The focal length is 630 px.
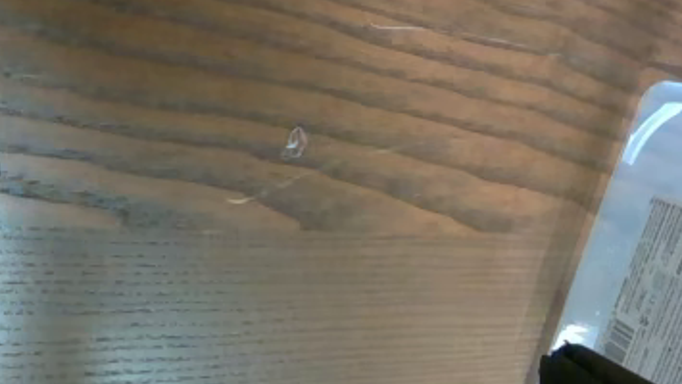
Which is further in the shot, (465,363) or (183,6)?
(465,363)

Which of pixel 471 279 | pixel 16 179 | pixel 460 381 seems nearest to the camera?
pixel 16 179

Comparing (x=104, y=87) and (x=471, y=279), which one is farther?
(x=471, y=279)

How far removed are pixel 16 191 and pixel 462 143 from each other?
15.1 centimetres

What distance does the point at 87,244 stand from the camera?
0.172 m

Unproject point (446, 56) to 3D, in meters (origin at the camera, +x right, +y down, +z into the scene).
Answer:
(0.034, -0.046, 0.215)

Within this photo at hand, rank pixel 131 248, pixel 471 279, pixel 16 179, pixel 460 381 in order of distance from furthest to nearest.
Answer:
pixel 460 381 → pixel 471 279 → pixel 131 248 → pixel 16 179

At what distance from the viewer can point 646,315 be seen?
252 mm

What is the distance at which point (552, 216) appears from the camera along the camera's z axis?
274mm

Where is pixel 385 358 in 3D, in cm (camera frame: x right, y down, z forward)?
(1.6, 6.5, 25.4)

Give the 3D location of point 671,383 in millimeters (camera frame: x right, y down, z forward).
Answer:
(114, 67, 244)

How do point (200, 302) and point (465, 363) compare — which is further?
point (465, 363)

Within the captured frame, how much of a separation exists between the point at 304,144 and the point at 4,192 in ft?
0.295

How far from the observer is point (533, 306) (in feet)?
0.950

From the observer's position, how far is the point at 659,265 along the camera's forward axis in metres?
0.247

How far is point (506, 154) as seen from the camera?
247 mm

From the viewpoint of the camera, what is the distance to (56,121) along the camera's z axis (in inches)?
6.11

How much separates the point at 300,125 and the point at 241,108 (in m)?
0.021

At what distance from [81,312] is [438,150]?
5.19 inches

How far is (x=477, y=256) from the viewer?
25.9 cm

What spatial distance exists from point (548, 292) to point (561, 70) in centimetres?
10.1

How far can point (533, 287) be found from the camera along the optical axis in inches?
11.20
